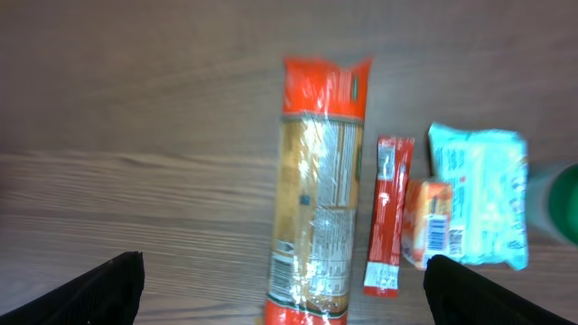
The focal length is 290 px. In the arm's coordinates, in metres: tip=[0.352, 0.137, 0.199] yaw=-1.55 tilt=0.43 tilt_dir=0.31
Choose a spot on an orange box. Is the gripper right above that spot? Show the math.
Orange box: at (428, 194)
Where the gripper would land: (311, 196)
Gap right in the picture ≈ 0.096 m
Gap up in the picture ≈ 0.006 m
Picture right, in the arm's axes = (cos(yaw), sin(yaw)) = (cos(-1.55), sin(-1.55)) = (0.021, -1.000)
Picture up, in the arm's axes = (-sin(yaw), cos(yaw)) = (1.000, 0.021)
Move = gap right * picture right + gap up * picture up = 0.096 * (0.021, -1.000) + 0.006 * (1.000, 0.021) = (0.008, -0.096) m
Goal = tip + move = (0.352, 0.137) + (0.008, -0.096) = (0.360, 0.041) m
Length of the move = sqrt(0.008^2 + (-0.096)^2) = 0.096 m
Lined up (within 0.02 m)? 0.096 >= 0.02, so no
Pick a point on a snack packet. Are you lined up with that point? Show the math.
Snack packet: at (479, 158)
Where the gripper would land: (311, 196)
Gap right in the picture ≈ 0.146 m
Gap up in the picture ≈ 0.035 m
Picture right, in the arm's axes = (cos(yaw), sin(yaw)) = (cos(-1.55), sin(-1.55)) = (0.021, -1.000)
Picture up, in the arm's axes = (-sin(yaw), cos(yaw)) = (1.000, 0.021)
Move = gap right * picture right + gap up * picture up = 0.146 * (0.021, -1.000) + 0.035 * (1.000, 0.021) = (0.038, -0.145) m
Goal = tip + move = (0.352, 0.137) + (0.038, -0.145) = (0.390, -0.008) m
Length of the move = sqrt(0.038^2 + (-0.145)^2) = 0.150 m
Lined up (within 0.02 m)? 0.150 >= 0.02, so no
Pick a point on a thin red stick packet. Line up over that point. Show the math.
Thin red stick packet: at (394, 147)
Where the gripper would land: (311, 196)
Gap right in the picture ≈ 0.079 m
Gap up in the picture ≈ 0.045 m
Picture right, in the arm's axes = (cos(yaw), sin(yaw)) = (cos(-1.55), sin(-1.55)) = (0.021, -1.000)
Picture up, in the arm's axes = (-sin(yaw), cos(yaw)) = (1.000, 0.021)
Move = gap right * picture right + gap up * picture up = 0.079 * (0.021, -1.000) + 0.045 * (1.000, 0.021) = (0.047, -0.078) m
Goal = tip + move = (0.352, 0.137) + (0.047, -0.078) = (0.399, 0.059) m
Length of the move = sqrt(0.047^2 + (-0.078)^2) = 0.091 m
Already lined up (within 0.02 m)? 0.091 >= 0.02, so no
